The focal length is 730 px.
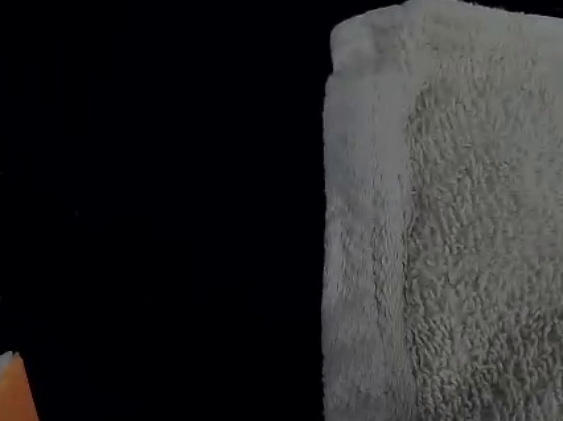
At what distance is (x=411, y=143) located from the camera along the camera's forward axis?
16.2 centimetres

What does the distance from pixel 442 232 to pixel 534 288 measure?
0.02 meters

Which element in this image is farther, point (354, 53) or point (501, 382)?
point (354, 53)

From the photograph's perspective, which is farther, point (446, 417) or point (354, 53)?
point (354, 53)

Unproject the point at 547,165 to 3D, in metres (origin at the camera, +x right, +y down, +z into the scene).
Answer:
(0.062, -0.011, 0.161)

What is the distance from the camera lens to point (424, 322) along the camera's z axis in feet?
0.48

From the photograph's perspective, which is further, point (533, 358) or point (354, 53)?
point (354, 53)

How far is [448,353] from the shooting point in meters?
0.14

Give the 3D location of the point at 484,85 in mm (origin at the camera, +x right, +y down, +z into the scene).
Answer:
(49, -31, 169)

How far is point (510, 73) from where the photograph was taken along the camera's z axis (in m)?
0.17

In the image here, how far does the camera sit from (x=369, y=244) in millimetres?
152

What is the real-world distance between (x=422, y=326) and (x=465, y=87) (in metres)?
0.06

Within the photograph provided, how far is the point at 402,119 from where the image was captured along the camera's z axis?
16.4cm

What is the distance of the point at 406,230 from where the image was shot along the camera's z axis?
0.504ft

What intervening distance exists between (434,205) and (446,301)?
2.2 cm

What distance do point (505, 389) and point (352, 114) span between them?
2.77 inches

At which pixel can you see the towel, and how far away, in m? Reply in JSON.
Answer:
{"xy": [501, 258], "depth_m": 0.151}

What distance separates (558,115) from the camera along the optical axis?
16.7 centimetres
